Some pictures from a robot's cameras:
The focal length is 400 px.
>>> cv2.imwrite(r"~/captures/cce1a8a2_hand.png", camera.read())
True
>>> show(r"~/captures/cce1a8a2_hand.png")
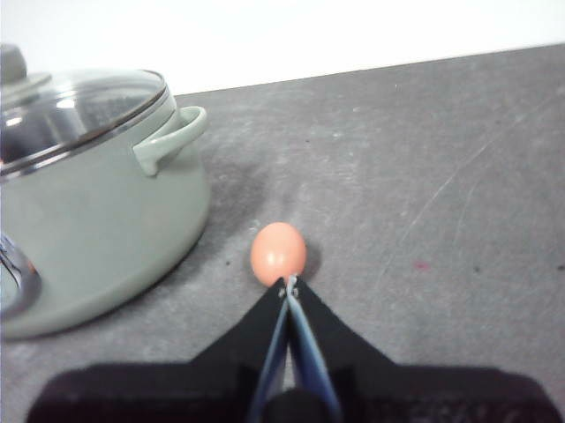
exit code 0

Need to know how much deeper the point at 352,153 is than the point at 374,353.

Around 38.6 cm.

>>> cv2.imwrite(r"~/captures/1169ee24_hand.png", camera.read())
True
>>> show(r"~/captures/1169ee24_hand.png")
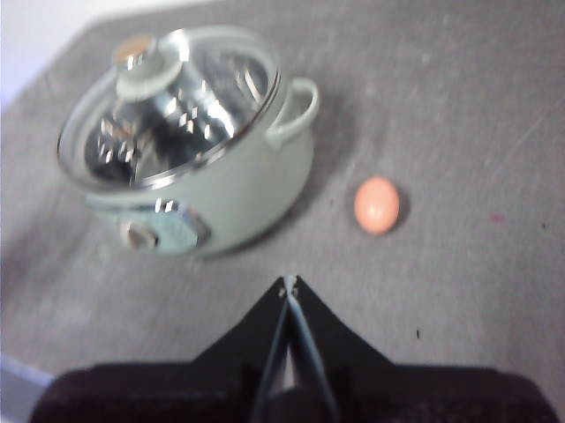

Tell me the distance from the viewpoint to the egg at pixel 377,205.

Around 37.2 cm.

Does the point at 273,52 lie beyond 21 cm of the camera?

Yes.

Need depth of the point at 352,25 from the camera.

Around 62.1 cm.

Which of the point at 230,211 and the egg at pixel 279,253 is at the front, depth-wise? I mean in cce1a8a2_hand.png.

The egg at pixel 279,253.

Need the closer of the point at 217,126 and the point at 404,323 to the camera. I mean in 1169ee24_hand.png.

The point at 404,323.

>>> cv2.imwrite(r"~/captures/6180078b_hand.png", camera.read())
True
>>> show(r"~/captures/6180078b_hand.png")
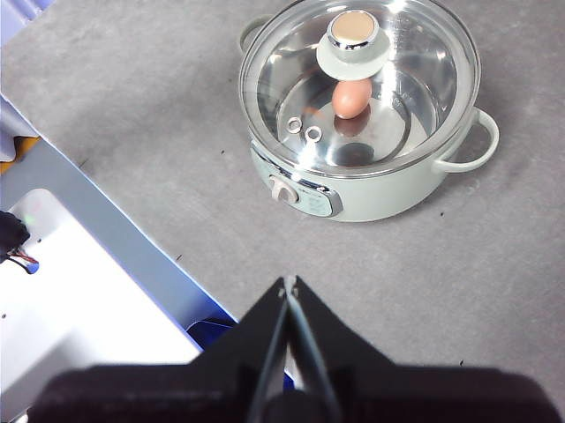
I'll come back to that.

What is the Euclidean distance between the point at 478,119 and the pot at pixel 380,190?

Around 11.5 cm.

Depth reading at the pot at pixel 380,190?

Around 38.3 cm.

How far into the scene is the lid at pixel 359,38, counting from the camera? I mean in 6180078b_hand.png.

Around 34.7 cm.

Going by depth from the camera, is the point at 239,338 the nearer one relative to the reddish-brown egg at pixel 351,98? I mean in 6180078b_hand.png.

Yes.

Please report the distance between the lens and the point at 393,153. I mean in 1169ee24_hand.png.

Around 44.8 cm.

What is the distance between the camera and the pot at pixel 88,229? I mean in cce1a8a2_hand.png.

Around 26.3 cm.

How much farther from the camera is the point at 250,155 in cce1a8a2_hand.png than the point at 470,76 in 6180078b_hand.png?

14.2 cm.

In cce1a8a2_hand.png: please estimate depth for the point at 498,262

Around 28.6 cm.

